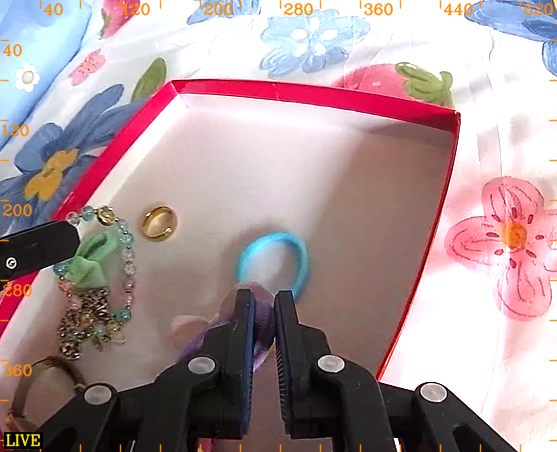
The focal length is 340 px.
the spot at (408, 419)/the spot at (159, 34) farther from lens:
the spot at (159, 34)
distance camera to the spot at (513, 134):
17.1 centimetres
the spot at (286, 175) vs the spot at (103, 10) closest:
the spot at (286, 175)
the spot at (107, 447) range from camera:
5.4 centimetres
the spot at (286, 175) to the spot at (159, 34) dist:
34.9 centimetres
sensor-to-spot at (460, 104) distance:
19.6 centimetres
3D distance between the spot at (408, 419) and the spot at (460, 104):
20.5 centimetres
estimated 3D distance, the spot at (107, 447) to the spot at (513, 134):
24.4 centimetres
